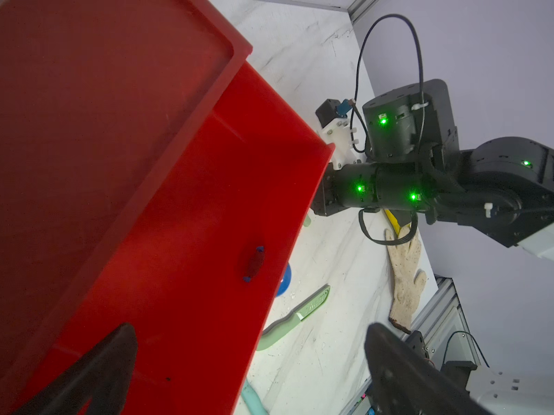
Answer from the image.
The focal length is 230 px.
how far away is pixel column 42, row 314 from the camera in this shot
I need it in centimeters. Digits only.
7.0
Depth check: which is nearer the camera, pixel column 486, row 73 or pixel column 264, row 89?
pixel column 264, row 89
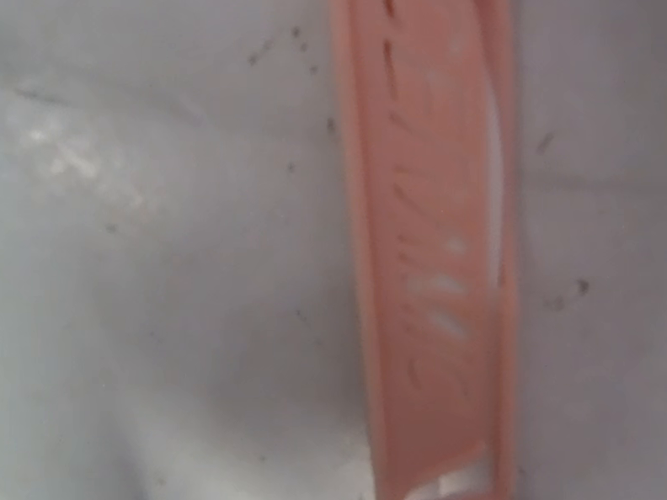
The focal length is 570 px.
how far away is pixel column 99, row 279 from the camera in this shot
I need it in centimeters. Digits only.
7.4
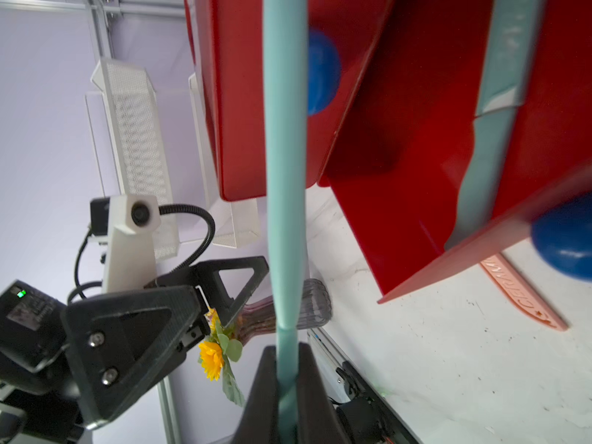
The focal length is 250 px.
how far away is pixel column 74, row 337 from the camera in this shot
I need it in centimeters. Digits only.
14.1
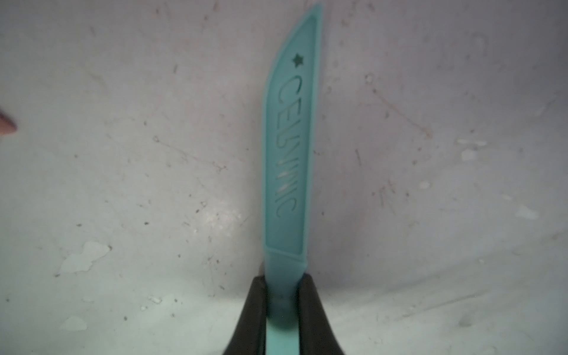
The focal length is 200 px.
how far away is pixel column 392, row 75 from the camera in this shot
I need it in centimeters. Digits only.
6.9
